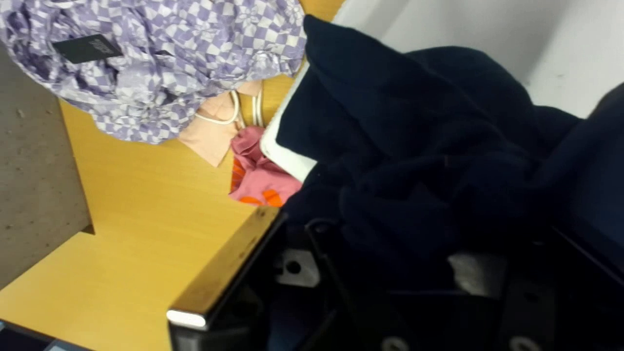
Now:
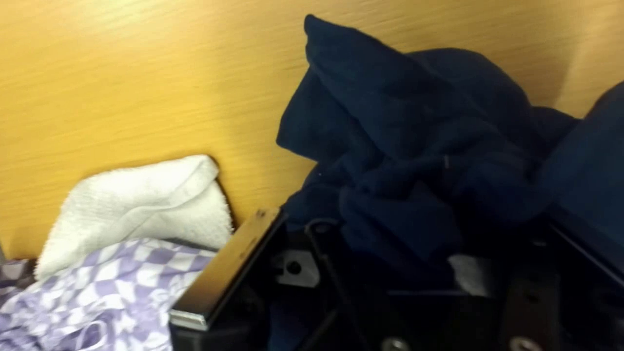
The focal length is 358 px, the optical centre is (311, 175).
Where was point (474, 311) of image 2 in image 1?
on the gripper
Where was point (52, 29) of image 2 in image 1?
out of view
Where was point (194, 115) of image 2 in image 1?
out of view
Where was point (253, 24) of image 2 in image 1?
out of view
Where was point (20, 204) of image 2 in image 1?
out of view
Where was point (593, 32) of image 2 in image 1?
out of view
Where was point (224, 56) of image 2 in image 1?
out of view
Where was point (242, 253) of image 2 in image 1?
on the gripper
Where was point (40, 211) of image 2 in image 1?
out of view
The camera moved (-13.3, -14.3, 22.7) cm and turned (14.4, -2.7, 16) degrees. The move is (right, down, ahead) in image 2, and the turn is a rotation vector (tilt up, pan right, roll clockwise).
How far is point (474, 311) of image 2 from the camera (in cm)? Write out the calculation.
Same point in image 1: it moves with the camera, so can't triangulate
Depth ≈ 8.8 cm
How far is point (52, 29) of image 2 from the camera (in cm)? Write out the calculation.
Same point in image 1: out of view, so can't triangulate
Depth ≈ 29.1 cm
